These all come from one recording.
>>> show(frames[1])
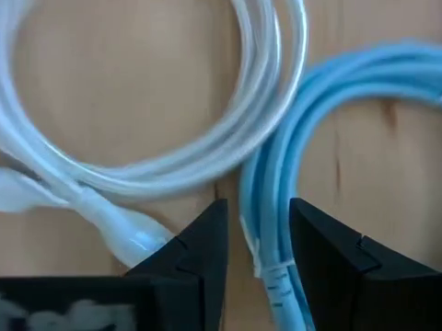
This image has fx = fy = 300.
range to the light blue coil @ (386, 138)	13.7 centimeters
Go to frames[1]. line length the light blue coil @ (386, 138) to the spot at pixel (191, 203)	9.6 centimeters
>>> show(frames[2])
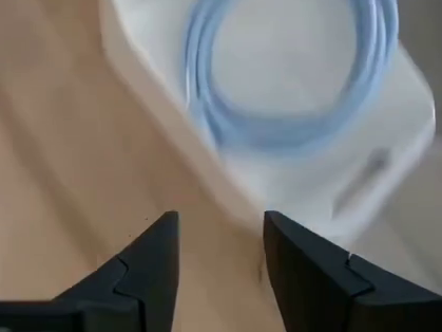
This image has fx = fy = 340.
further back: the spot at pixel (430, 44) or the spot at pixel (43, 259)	The spot at pixel (430, 44)
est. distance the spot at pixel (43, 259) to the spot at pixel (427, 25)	206.9 centimeters
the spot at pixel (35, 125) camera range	20.6 centimeters
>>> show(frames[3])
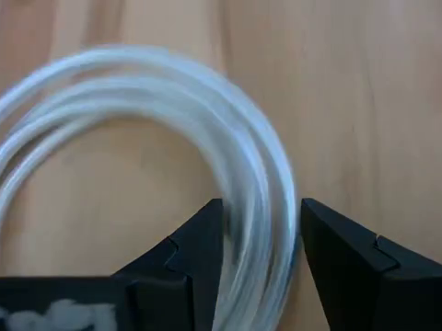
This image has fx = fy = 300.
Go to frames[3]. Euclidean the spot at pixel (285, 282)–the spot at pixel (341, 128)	6.2 centimeters
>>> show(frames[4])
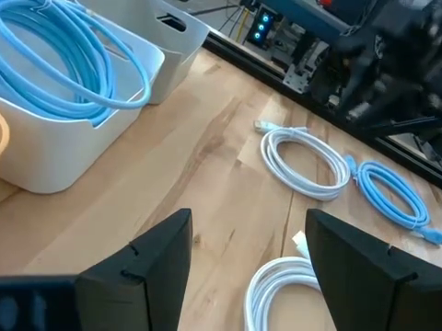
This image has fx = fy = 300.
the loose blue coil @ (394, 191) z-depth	51.7 centimeters
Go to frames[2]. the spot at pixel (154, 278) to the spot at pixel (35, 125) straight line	18.1 centimeters
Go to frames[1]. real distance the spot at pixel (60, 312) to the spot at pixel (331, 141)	12.6 centimeters
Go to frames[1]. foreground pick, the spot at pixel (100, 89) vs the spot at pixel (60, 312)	The spot at pixel (60, 312)
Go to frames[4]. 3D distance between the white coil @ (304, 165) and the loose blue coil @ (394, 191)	19.6 centimeters
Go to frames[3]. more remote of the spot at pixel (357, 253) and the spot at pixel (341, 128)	The spot at pixel (341, 128)
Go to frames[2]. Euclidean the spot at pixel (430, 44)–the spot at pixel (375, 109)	186.9 centimeters
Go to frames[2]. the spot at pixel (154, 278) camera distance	6.5 centimeters
